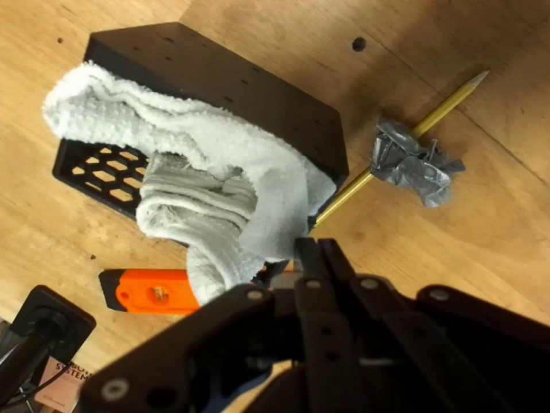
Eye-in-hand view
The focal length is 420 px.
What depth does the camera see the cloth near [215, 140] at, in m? about 0.190 m
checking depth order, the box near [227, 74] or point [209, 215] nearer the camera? point [209, 215]
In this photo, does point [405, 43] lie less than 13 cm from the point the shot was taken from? no
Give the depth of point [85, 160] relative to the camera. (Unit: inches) about 9.3 in
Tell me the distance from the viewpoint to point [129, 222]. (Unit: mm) about 379 mm
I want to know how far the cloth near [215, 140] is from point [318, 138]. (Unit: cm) about 6.4 cm
